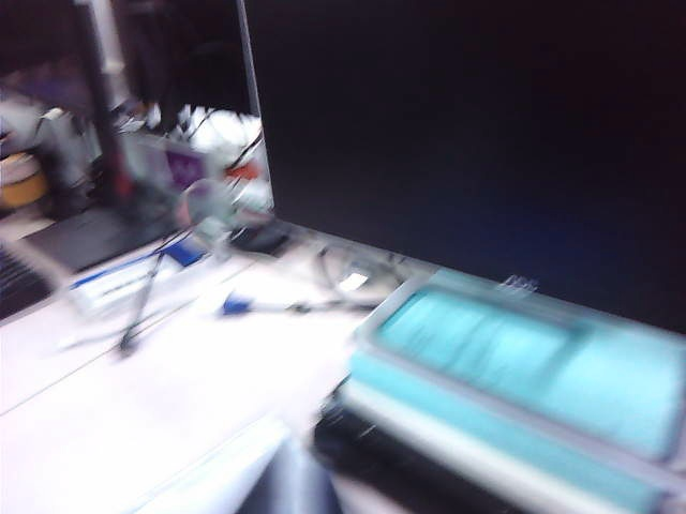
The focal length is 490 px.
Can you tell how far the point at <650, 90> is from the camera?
27.0cm
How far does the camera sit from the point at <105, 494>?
45.3cm
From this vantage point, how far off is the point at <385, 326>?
48.6cm
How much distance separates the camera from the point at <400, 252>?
43.8cm
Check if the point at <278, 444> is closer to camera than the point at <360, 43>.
no
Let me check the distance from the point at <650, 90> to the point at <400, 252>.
22.5cm
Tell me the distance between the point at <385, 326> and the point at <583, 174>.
24.1cm
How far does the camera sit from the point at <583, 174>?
31.3cm
